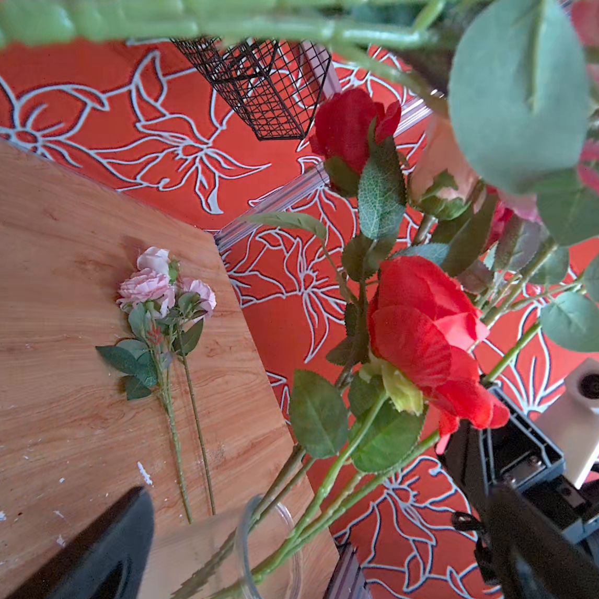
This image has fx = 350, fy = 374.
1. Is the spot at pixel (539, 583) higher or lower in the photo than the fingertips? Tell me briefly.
The spot at pixel (539, 583) is lower in the photo.
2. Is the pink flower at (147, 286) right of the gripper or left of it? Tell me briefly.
The pink flower at (147, 286)? left.
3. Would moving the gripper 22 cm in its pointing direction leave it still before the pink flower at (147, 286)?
yes
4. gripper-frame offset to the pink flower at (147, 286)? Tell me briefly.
It's 22.3 cm left, 10.6 cm down and 37.3 cm forward.
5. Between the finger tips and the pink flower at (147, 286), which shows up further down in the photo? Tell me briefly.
In the photo, the finger tips appear further down.
